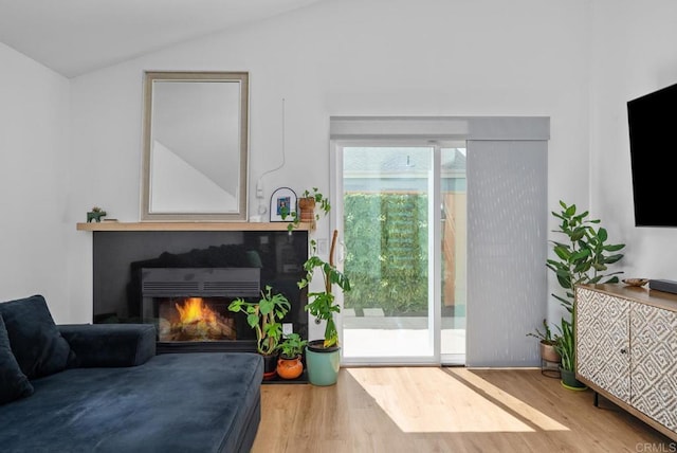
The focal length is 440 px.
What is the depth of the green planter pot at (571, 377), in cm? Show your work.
Opposite edges: (560, 367), (580, 391)
Physical span ≈ 22.5 cm
Span in the image = √((580 - 560)² + (391 - 367)²) = 31 px
Depth = focal length × physical span / span in the image = 440 × 22.5 / 31 = 319.4 cm
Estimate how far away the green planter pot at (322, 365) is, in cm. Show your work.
Opposite edges: (322, 339), (322, 386)
Physical span ≈ 34.7 cm
Span in the image = 386 - 339 = 47 px
Depth = focal length × physical span / span in the image = 440 × 34.7 / 47 = 324.9 cm
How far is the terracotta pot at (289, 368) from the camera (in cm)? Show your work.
Opposite edges: (276, 368), (303, 368)
Physical span ≈ 21.2 cm
Span in the image = 303 - 276 = 27 px
Depth = focal length × physical span / span in the image = 440 × 21.2 / 27 = 345.5 cm
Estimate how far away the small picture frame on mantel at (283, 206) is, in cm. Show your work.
Opposite edges: (283, 187), (283, 222)
Physical span ≈ 28.5 cm
Span in the image = 222 - 187 = 35 px
Depth = focal length × physical span / span in the image = 440 × 28.5 / 35 = 358.3 cm
